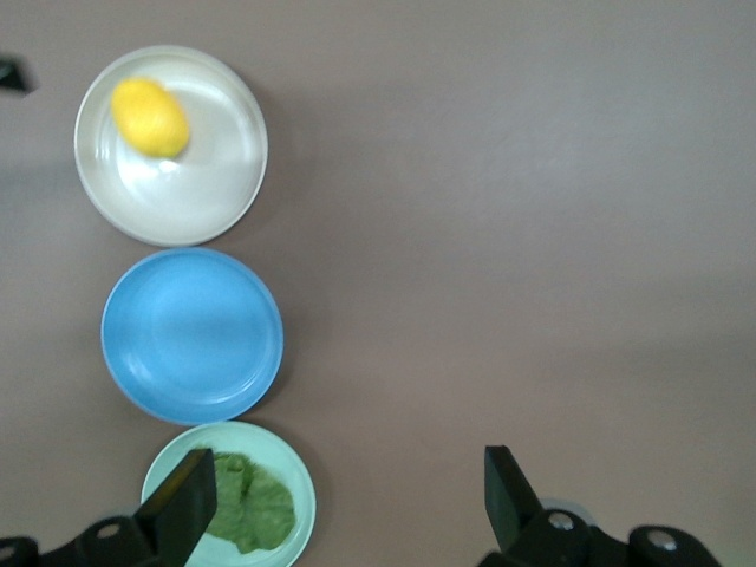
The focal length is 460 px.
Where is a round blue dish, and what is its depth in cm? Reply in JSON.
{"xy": [193, 330], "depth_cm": 50.5}
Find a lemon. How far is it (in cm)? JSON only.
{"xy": [148, 115], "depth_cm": 42.8}
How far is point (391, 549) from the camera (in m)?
0.549
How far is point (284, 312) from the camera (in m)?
0.507
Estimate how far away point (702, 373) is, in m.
0.518
